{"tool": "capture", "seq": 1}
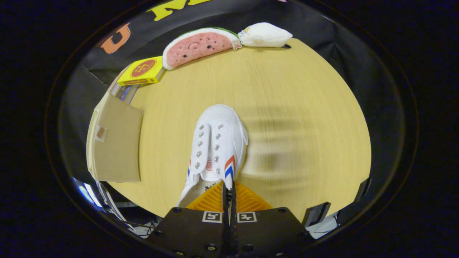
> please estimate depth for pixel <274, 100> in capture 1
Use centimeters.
22.8 cm
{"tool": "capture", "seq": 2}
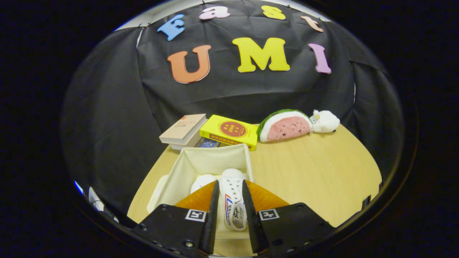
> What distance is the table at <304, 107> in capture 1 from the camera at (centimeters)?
21.2 cm
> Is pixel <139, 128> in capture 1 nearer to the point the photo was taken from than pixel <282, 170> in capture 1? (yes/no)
no
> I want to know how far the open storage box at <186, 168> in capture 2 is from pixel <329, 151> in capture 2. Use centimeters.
58.8 cm
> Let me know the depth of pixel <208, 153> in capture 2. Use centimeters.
31.2 cm
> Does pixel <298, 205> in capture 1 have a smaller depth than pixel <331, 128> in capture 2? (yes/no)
yes
